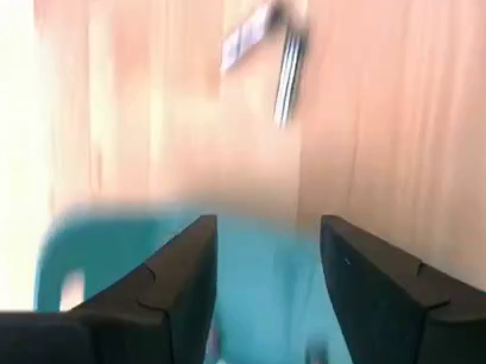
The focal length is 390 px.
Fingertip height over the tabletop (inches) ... 3.6
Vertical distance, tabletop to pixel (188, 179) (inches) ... 0.0
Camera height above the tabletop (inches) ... 7.7
